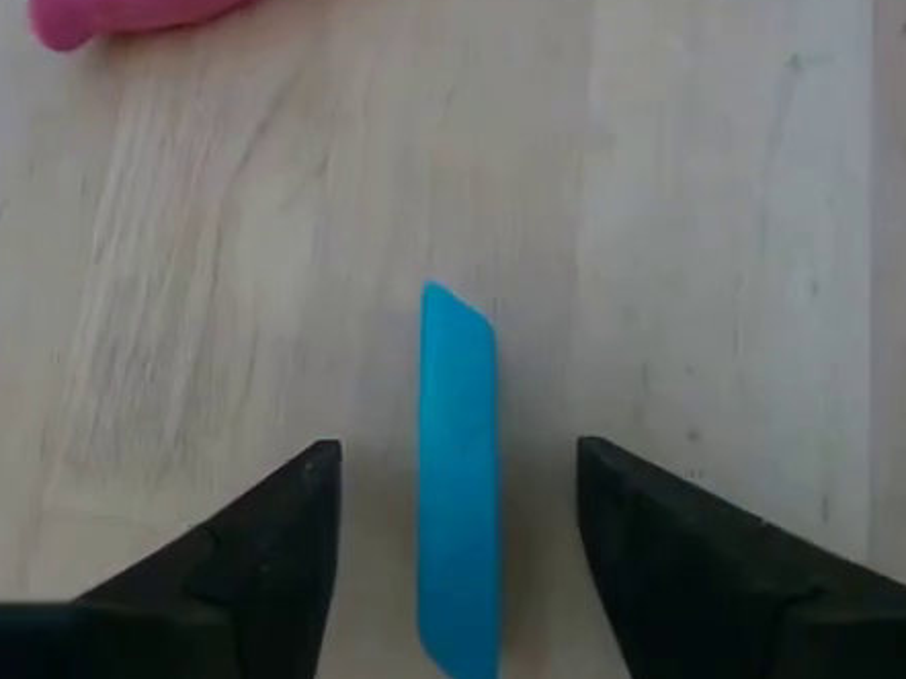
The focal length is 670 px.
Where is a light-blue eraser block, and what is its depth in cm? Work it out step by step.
Position in the image: (458, 339)
Edge pixels: (419, 491), (499, 491)
Span in pixels = 499 − 419 = 80 px
True span ≈ 1.1 cm
Distance = focal length × true span ÷ span in pixels = 670 × 1.1 ÷ 80 = 9.2 cm
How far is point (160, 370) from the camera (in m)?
0.11
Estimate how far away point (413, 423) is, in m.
0.10
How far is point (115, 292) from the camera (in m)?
0.12
